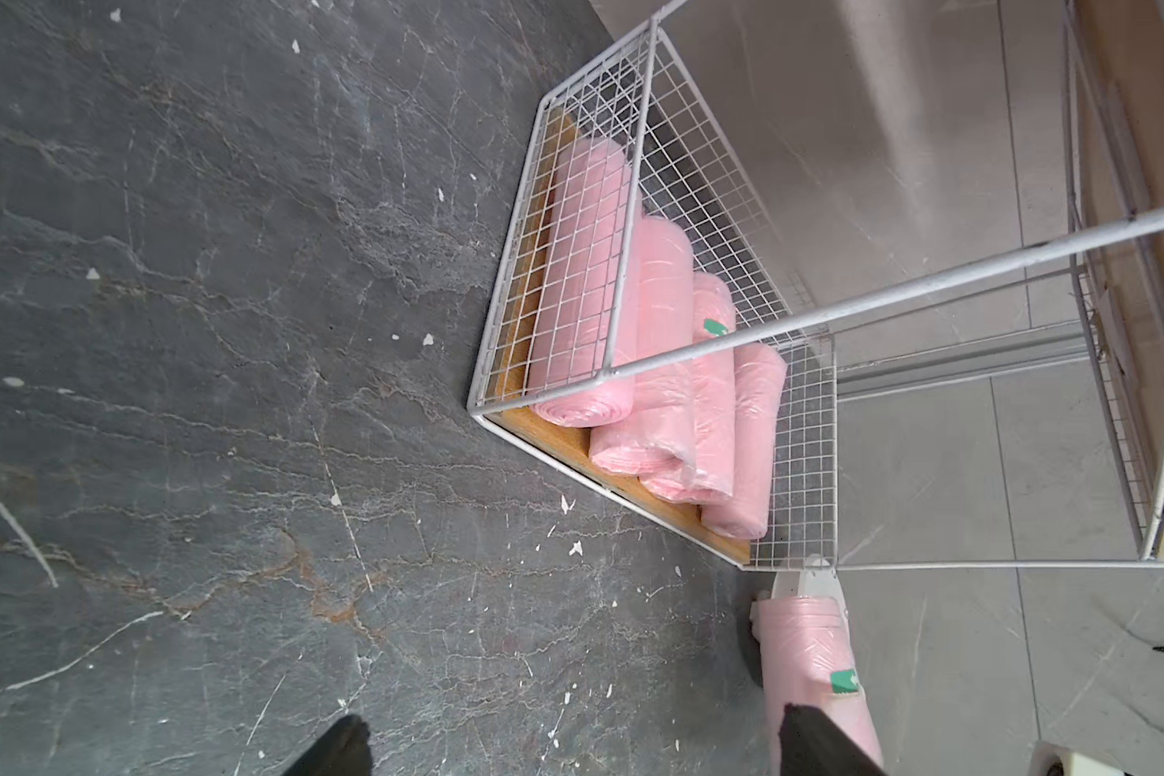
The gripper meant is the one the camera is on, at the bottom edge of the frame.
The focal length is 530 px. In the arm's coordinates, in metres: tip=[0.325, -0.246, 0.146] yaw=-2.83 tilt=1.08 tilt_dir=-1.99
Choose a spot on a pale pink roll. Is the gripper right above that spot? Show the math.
Pale pink roll: at (741, 519)
Spot straight below the gripper: (272, 679)
Error right in the image ≈ 0.265 m
Error up in the image ≈ 0.070 m
Image right, in the arm's axes = (cos(yaw), sin(yaw)) = (cos(-2.83), sin(-2.83)) = (-0.952, -0.307)
Image up, in the arm's axes = (-sin(yaw), cos(yaw)) = (0.307, -0.952)
Move = error right × image right + error up × image up = 0.265 × (-0.952, -0.307) + 0.070 × (0.307, -0.952) = (-0.231, -0.148) m
New position = tip + move = (0.325, -0.246) + (-0.231, -0.148) = (0.094, -0.394) m
Distance to move = √((-0.231)² + (-0.148)²) = 0.274 m
Lined up (within 0.02 m)? 0.274 ≥ 0.02, so no
